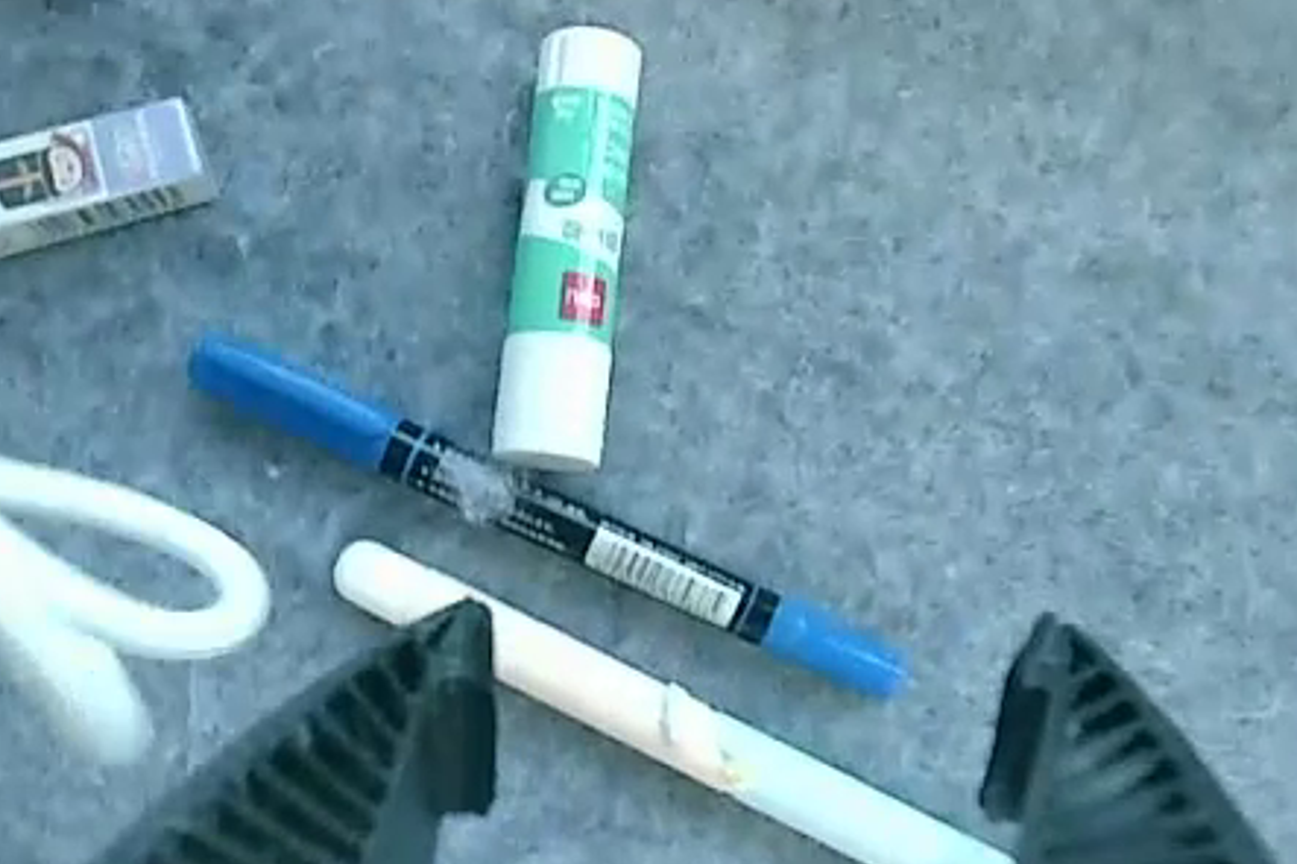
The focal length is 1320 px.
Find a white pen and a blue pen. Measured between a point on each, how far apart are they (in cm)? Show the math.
White pen: pixel (683, 724), depth ≈ 22.6 cm
Blue pen: pixel (546, 522), depth ≈ 23.6 cm
Gap across the image ≈ 4.1 cm
Depth gap = 23.6 − 22.6 = 1.0 cm
Straight-line distance = √(gap across the image² + depth gap²) = √(4.1² + 1.0²) = 4.2 cm
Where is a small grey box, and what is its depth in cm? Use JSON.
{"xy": [36, 183], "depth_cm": 24.2}
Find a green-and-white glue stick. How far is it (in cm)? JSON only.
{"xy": [572, 244], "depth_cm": 23.9}
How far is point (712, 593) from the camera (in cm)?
23.5
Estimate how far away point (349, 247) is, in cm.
25.7
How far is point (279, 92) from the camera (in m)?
0.263
